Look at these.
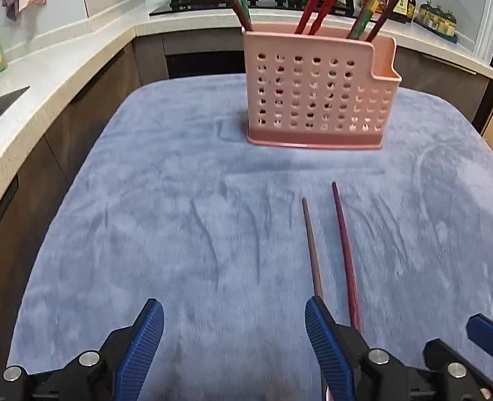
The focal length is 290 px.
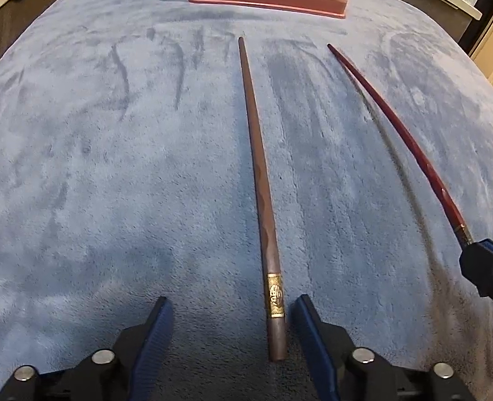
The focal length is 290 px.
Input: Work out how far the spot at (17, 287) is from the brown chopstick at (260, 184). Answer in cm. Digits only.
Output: 14.3
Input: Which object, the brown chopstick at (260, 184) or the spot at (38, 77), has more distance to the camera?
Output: spot at (38, 77)
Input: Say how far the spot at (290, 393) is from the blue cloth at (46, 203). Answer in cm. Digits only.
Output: 16.0
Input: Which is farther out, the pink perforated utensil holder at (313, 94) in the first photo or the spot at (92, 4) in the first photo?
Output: spot at (92, 4) in the first photo
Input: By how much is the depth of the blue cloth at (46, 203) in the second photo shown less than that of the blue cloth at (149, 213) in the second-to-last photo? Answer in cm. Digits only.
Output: 15.2
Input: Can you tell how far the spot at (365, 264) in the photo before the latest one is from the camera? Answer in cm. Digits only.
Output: 24.2
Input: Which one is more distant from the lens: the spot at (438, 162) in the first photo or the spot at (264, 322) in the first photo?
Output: spot at (438, 162) in the first photo
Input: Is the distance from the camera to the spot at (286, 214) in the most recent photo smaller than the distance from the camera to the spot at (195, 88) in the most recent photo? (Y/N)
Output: Y
